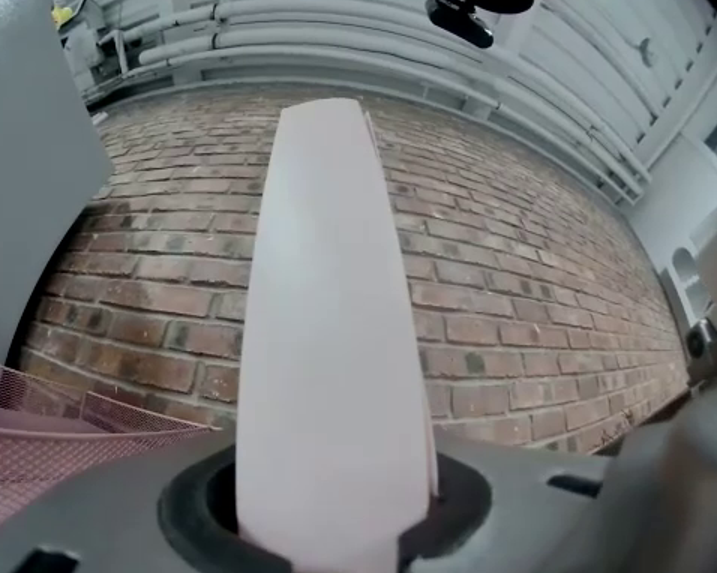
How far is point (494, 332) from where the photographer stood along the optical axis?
394 mm

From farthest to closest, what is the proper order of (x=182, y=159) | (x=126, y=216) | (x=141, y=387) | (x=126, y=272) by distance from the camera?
1. (x=182, y=159)
2. (x=126, y=216)
3. (x=126, y=272)
4. (x=141, y=387)

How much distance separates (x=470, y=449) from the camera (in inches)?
2.60

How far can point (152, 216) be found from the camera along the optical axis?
355mm

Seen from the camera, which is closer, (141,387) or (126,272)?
(141,387)

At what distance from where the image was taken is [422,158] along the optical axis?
67.0 centimetres

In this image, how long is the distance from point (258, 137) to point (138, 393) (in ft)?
2.301

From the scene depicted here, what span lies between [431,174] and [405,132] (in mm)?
281

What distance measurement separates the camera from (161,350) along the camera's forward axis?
24.2cm

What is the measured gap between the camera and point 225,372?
254mm

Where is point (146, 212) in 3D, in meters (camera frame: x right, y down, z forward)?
(-0.453, -0.179, 0.358)

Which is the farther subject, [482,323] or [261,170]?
[261,170]

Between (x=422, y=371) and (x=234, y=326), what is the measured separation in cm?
28.5

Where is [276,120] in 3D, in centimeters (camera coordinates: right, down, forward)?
(-25.2, -56.8, 64.8)

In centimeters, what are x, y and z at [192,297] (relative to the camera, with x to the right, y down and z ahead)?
(-25.7, 1.3, 29.5)

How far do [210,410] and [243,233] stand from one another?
0.304m

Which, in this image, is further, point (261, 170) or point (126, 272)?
point (261, 170)

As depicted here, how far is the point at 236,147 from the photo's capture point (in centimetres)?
52.5

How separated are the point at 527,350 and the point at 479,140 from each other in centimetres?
101.1

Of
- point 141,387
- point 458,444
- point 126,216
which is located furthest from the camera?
point 126,216

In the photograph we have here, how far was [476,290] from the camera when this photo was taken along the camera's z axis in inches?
17.15

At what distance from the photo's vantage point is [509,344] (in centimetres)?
38.9
